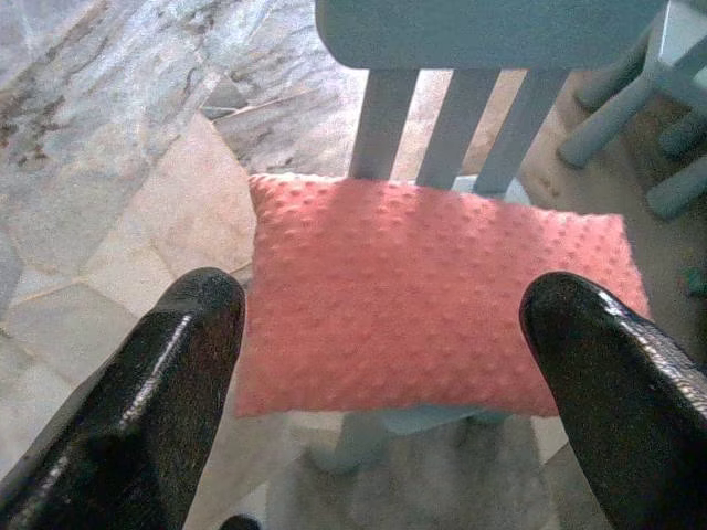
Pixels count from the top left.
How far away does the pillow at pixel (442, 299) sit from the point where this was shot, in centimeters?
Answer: 39.1
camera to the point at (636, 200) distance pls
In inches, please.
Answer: 42.6
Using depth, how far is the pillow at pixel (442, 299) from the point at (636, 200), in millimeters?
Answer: 940
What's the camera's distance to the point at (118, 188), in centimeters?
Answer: 78.6
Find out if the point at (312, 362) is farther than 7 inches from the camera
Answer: yep
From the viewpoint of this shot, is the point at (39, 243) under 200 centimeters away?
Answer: yep
